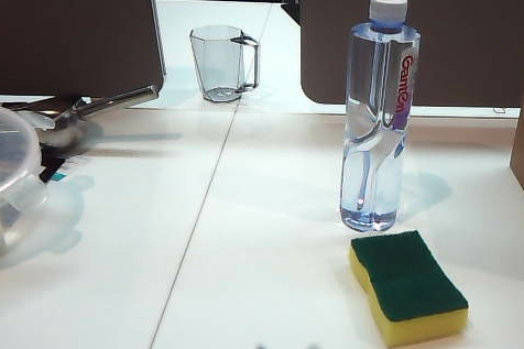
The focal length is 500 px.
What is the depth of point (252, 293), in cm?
44.5
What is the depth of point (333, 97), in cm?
75.9
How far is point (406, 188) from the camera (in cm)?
60.3
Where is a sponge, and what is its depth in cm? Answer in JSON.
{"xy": [416, 304], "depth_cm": 40.2}
